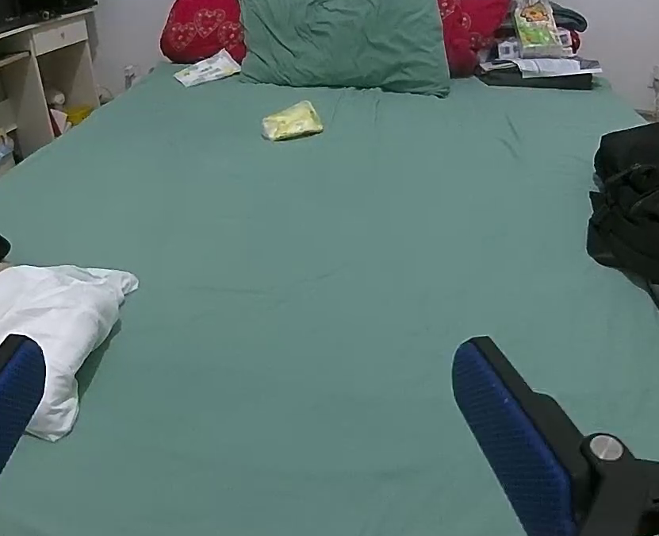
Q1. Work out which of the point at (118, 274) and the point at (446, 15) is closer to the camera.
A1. the point at (118, 274)

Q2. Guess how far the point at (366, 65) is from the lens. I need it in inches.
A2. around 46.8 inches

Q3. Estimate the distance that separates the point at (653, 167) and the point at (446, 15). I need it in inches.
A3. around 33.4 inches

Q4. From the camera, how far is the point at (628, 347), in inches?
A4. around 18.1 inches

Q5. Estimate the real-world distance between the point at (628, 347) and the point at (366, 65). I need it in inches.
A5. around 38.2 inches

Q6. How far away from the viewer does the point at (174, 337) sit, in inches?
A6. around 19.9 inches

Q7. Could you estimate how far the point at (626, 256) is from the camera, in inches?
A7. around 21.8 inches

